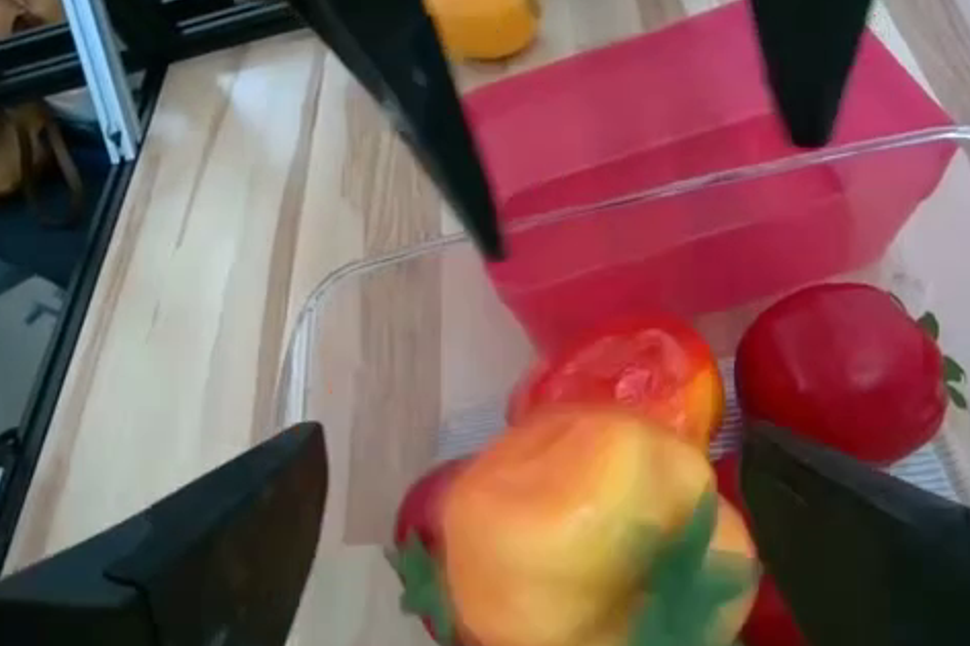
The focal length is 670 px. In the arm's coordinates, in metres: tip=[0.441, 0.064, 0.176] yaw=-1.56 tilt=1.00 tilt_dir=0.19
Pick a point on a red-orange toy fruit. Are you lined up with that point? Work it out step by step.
Red-orange toy fruit: pixel (577, 532)
Where the gripper would land, going straight down: (574, 550)
Offset right in the image ≈ 0.001 m
Offset up in the image ≈ 0.004 m
Image right, in the arm's axes = (cos(yaw), sin(yaw)) = (cos(-1.56), sin(-1.56)) = (0.011, -1.000)
Image up, in the arm's axes = (-sin(yaw), cos(yaw)) = (1.000, 0.011)
Move = offset right × image right + offset up × image up = 0.001 × (0.011, -1.000) + 0.004 × (1.000, 0.011) = (0.004, -0.001) m
New position = tip + move = (0.441, 0.064) + (0.004, -0.001) = (0.445, 0.063) m
Distance to move = √(0.004² + (-0.001)²) = 0.004 m
Lined up (within 0.02 m)? 0.004 < 0.02, so yes
